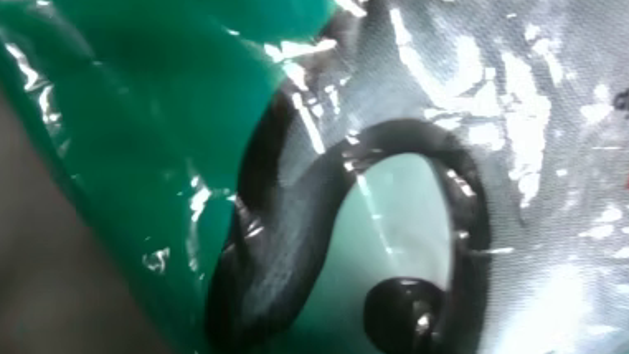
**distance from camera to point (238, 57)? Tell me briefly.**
Somewhere near 0.08 m.

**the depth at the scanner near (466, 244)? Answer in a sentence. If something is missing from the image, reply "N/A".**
N/A

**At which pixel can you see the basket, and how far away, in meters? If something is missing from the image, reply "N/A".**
N/A

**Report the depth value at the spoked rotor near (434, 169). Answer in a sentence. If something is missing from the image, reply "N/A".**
N/A

